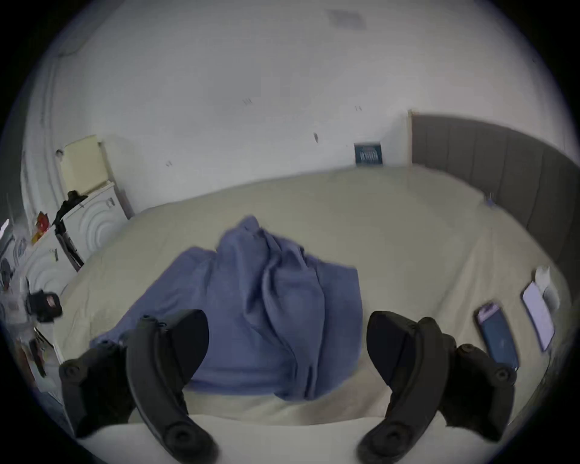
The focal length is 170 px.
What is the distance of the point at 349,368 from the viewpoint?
0.491ft

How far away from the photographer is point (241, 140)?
861 mm

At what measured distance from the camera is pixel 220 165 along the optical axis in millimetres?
938

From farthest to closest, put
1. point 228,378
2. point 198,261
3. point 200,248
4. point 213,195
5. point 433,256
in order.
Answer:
point 213,195 → point 200,248 → point 198,261 → point 433,256 → point 228,378

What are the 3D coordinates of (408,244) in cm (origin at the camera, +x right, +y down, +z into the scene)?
(24.3, 2.6, 29.7)

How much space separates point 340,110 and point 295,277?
0.937 metres

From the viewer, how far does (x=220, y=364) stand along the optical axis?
0.172 m

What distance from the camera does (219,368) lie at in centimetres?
16.7

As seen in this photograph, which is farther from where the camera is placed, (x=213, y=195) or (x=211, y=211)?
(x=213, y=195)

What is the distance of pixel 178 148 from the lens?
2.833 ft

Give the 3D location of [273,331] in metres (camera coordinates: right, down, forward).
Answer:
(-0.022, 0.134, 0.206)

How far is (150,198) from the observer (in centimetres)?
104.1

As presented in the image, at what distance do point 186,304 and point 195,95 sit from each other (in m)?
1.091

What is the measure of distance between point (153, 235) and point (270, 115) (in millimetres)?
828

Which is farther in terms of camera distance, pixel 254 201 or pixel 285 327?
pixel 254 201

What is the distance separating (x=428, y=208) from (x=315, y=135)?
0.711 meters

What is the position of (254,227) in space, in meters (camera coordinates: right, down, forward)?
(-0.091, -0.013, 0.427)

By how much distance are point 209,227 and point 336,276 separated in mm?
431

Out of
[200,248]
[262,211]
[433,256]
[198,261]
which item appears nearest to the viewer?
[433,256]

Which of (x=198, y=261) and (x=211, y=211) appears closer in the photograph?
(x=198, y=261)

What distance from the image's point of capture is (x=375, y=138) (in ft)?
2.745

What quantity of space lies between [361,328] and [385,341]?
139 millimetres

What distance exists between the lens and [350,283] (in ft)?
0.798
